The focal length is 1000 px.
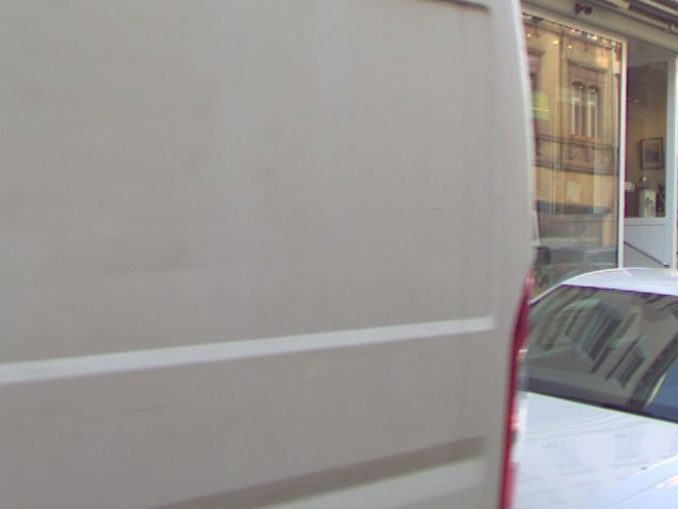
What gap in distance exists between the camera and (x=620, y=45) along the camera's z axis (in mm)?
11011

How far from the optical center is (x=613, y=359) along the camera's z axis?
162 inches

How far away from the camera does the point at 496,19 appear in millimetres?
2203

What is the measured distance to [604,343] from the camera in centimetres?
421

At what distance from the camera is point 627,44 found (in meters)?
11.0
